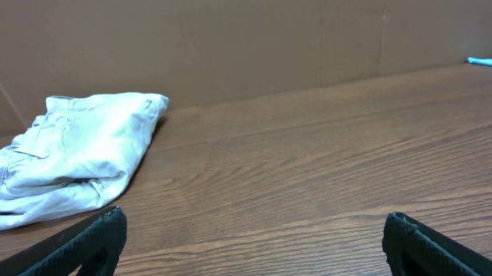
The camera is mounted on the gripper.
- How far in front of the tool tip does the cloth at (63, 171) sit along the gripper's axis, ignoring sideways offset in inches?
- 8.7in
- Is the cloth at (63, 171) rightward of where the gripper currently is?
- no
